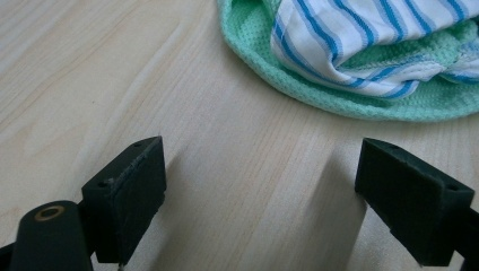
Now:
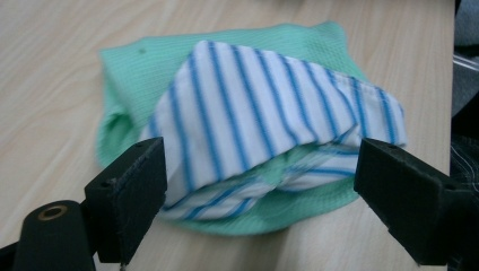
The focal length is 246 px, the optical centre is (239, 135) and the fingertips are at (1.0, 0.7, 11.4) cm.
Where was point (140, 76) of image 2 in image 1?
out of view
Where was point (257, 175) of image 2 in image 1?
[422, 53]
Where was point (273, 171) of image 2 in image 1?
[445, 48]
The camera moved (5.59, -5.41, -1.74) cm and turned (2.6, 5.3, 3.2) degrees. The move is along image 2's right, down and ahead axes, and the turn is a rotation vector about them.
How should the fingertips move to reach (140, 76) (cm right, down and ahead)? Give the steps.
Match in image 1: out of view, so can't triangulate
Depth by eye ≈ 13.9 cm
Right of the camera = (x − centre x) × depth / focal length = (140 − 239) × 13.9 / 246 = -5.6 cm
Down from the camera = (y − centre y) × depth / focal length = (76 − 135) × 13.9 / 246 = -3.3 cm
From the fingertips = (right, down, depth) − fingertips = (-5.6, -3.3, 13.9) − (1.0, 0.7, 11.4) = (-6.6, -4.0, 2.5) cm
Between the fingers? no
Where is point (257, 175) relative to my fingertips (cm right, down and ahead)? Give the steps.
Match in image 1: (422, 53)
Lens distortion: small
With the camera's turn undone = (422, 53) rotated by (-2.6, -5.3, -3.2) degrees = (383, 61)
Shift in x = 383 − 257 = 126 px
Pixels from centre = 383 − 239 = 144 px
Depth = (focal length × move right − pixels from centre × move ahead) / shift = (246 × 5.59 − 144 × (-1.74)) / 126 = (1375.14 − (-250.56)) / 126 = 1625.7 / 126 = 12.9 cm
Right of the camera = (x − centre x) × depth / focal length = (257 − 239) × 12.9 / 246 = 0.9 cm
Down from the camera = (y − centre y) × depth / focal length = (175 − 135) × 12.9 / 246 = 2.1 cm
From the fingertips = (right, down, depth) − fingertips = (0.9, 2.1, 12.9) − (1.0, 0.7, 11.4) = (-0.1, 1.4, 1.5) cm
Between the fingers? maybe
